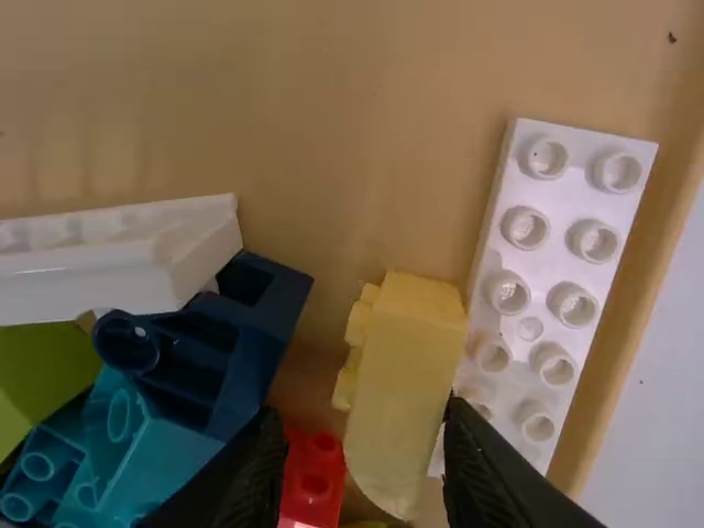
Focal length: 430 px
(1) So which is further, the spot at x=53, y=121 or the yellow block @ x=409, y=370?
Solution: The spot at x=53, y=121.
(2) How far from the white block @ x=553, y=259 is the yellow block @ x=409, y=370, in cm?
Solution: 4.5 centimeters.
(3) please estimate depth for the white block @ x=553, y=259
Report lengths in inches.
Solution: 4.1 inches.
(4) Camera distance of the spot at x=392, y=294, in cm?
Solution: 9.9 centimeters.
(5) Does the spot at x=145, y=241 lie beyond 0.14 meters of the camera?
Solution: Nope.
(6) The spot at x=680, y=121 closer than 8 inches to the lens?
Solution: Yep.
